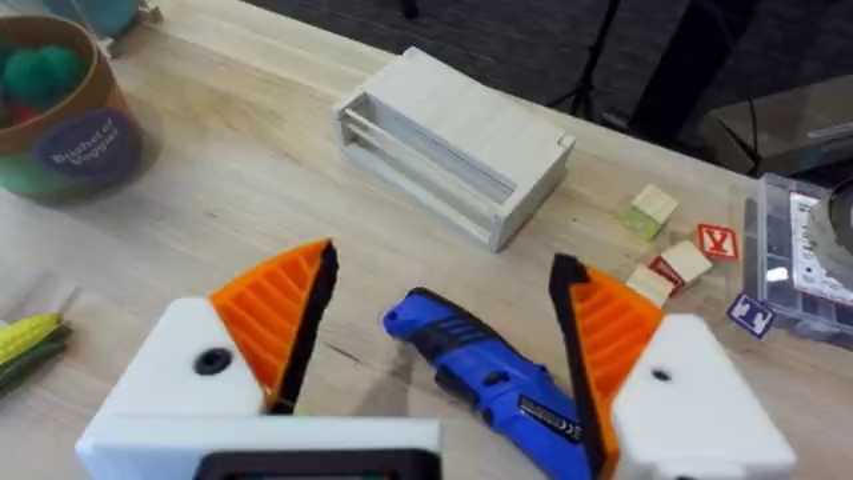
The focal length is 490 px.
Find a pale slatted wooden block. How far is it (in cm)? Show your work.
Position in the image: (453, 144)
Edge pixels: (414, 198), (485, 87)
Apparent span = √((485 − 414)² + (198 − 87)²) = 132 px
Real span ≈ 12.0 cm
Depth = focal length × real span ÷ apparent span = 490 × 12.0 ÷ 132 = 44.5 cm
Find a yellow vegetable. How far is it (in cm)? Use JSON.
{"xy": [27, 339], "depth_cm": 34.0}
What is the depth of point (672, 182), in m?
0.460
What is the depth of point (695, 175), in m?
0.466
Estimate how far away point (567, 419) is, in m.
0.304
